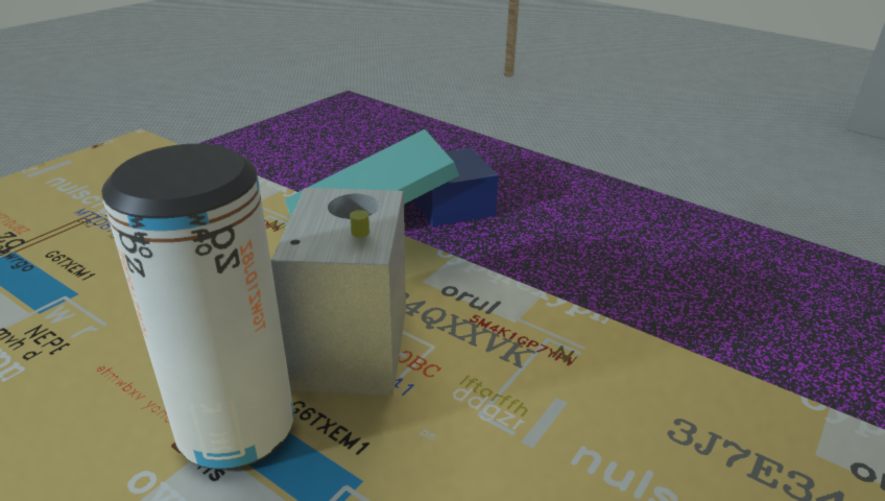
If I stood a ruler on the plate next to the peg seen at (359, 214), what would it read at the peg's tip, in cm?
1
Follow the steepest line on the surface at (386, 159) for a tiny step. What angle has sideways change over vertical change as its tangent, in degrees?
70
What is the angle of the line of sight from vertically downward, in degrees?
57
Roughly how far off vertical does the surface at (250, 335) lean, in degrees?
0
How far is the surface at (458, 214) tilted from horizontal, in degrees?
90
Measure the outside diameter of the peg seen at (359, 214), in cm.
1
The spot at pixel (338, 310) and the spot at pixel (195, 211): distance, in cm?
10
